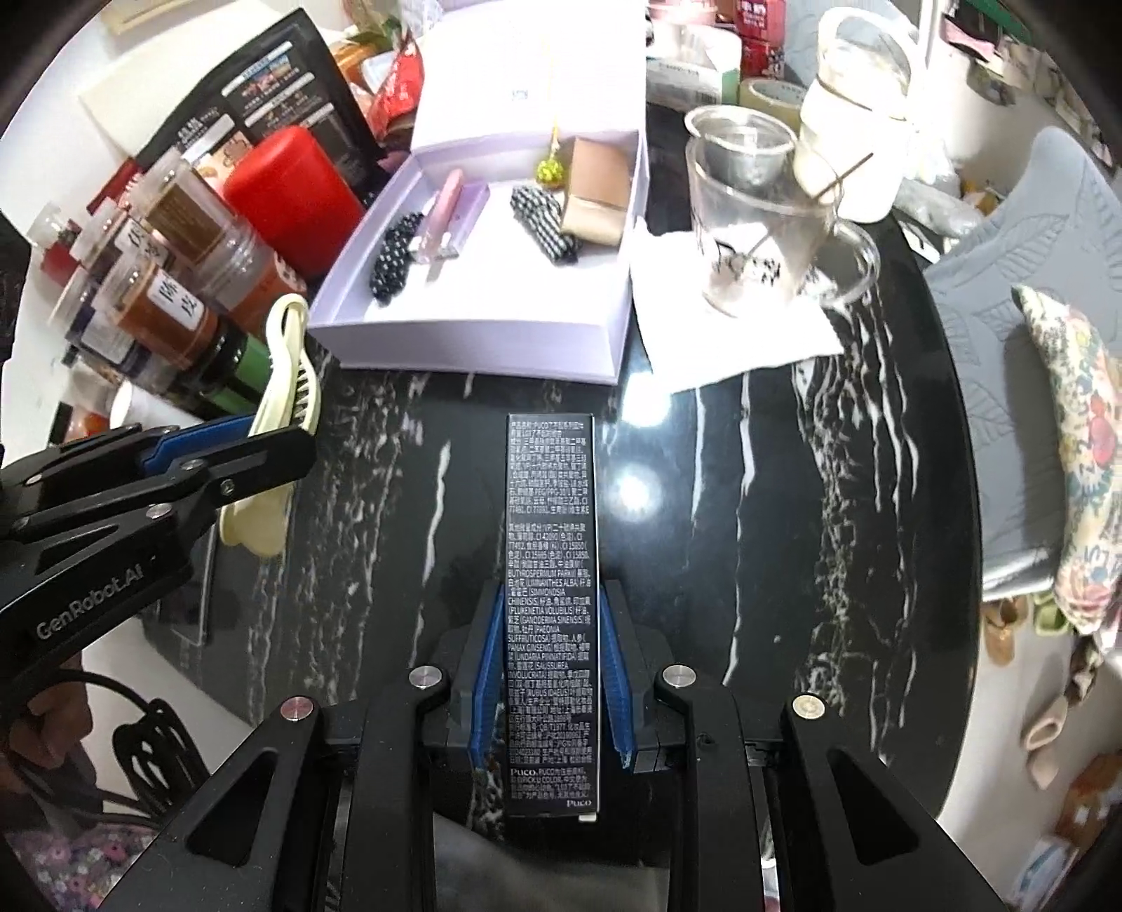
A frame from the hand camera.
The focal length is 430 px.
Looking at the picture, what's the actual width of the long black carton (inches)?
Something like 0.9 inches.

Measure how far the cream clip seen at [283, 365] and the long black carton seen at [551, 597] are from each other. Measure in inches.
It's about 4.6 inches.

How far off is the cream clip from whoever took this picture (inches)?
Approximately 4.9 inches.

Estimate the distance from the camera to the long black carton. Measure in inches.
I'd say 4.2 inches.

